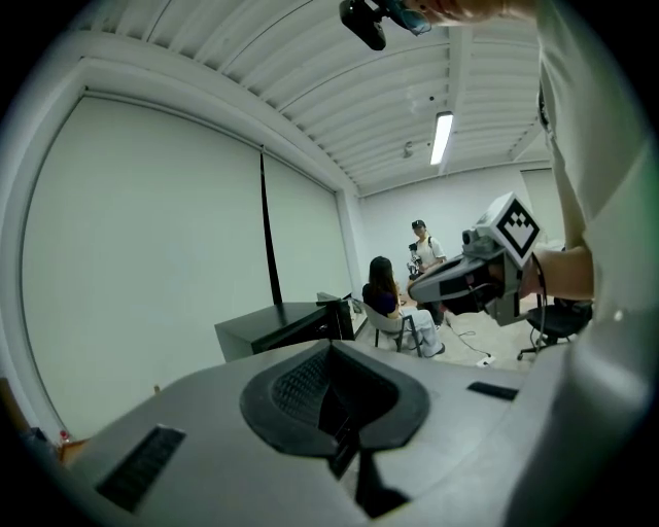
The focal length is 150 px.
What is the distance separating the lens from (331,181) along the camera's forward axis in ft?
8.687

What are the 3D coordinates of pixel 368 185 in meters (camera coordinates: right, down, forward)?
(0.970, -1.994, 3.643)

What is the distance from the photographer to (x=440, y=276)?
0.555 feet

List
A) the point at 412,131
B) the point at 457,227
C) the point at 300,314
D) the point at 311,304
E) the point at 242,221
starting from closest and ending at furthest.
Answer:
the point at 300,314 < the point at 311,304 < the point at 242,221 < the point at 412,131 < the point at 457,227

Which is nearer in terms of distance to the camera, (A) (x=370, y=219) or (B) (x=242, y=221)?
(B) (x=242, y=221)

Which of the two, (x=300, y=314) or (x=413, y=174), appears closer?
(x=300, y=314)

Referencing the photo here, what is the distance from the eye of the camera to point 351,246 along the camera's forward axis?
298.8 centimetres

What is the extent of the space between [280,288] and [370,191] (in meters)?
3.343

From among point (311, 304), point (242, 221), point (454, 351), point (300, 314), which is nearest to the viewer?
point (300, 314)

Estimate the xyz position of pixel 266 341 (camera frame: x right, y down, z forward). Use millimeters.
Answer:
(-174, 211, 380)

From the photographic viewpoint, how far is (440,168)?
8.866 feet

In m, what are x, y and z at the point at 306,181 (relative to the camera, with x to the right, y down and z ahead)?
(-0.367, -1.282, 2.230)

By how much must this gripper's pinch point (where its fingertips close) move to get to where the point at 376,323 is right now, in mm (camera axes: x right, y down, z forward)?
(466, 559, 1381)

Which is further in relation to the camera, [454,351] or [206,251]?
[454,351]

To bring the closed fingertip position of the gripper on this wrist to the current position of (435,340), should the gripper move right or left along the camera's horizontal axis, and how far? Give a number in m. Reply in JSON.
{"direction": "right", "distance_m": 1.193}

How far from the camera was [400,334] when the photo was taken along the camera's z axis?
1.345 metres

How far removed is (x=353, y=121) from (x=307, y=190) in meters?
1.200

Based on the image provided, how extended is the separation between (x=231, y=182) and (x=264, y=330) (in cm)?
136.1

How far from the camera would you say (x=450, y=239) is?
2962 mm

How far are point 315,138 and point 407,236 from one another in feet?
9.120

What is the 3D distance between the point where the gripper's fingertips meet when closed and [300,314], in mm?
485

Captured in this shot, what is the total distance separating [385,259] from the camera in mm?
1390

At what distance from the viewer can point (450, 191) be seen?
2.896 m

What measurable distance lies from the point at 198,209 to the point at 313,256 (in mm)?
1408

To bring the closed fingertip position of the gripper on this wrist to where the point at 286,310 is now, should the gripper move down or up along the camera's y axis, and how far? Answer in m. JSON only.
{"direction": "down", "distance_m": 0.154}

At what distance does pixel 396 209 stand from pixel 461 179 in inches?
70.61

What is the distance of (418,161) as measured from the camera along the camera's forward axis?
8.819ft
